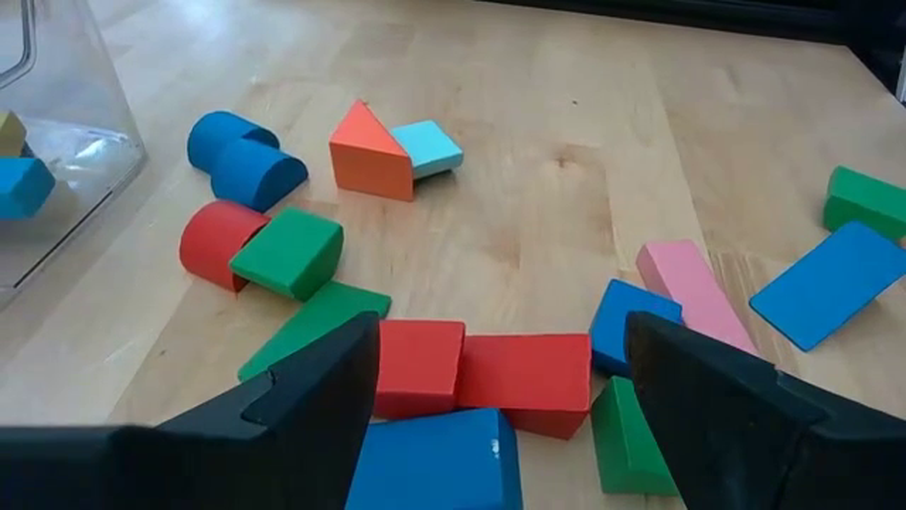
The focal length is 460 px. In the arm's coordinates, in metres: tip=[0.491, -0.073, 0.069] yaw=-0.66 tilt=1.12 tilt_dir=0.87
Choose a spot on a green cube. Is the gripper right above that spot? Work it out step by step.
Green cube: at (288, 259)
Spot straight below the gripper: (476, 423)
Gap right in the picture ≈ -0.074 m
Gap up in the picture ≈ 0.064 m
Picture right, in the arm's axes = (cos(yaw), sin(yaw)) = (cos(-0.66), sin(-0.66)) = (0.790, -0.613)
Picture up, in the arm's axes = (-sin(yaw), cos(yaw)) = (0.613, 0.790)
Move = gap right × picture right + gap up × picture up = -0.074 × (0.790, -0.613) + 0.064 × (0.613, 0.790) = (-0.019, 0.096) m
Goal = tip + move = (0.491, -0.073) + (-0.019, 0.096) = (0.472, 0.023) m
Length of the move = √((-0.019)² + 0.096²) = 0.098 m
Lined up (within 0.02 m)? 0.098 ≥ 0.02, so no
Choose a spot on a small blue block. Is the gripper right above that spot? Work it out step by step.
Small blue block: at (432, 149)
Spot straight below the gripper: (476, 423)
Gap right in the picture ≈ -0.020 m
Gap up in the picture ≈ 0.144 m
Picture right, in the arm's axes = (cos(yaw), sin(yaw)) = (cos(-0.66), sin(-0.66)) = (0.790, -0.613)
Picture up, in the arm's axes = (-sin(yaw), cos(yaw)) = (0.613, 0.790)
Move = gap right × picture right + gap up × picture up = -0.020 × (0.790, -0.613) + 0.144 × (0.613, 0.790) = (0.072, 0.126) m
Goal = tip + move = (0.491, -0.073) + (0.072, 0.126) = (0.563, 0.053) m
Length of the move = √(0.072² + 0.126²) = 0.145 m
Lined up (within 0.02 m)? 0.145 ≥ 0.02, so no
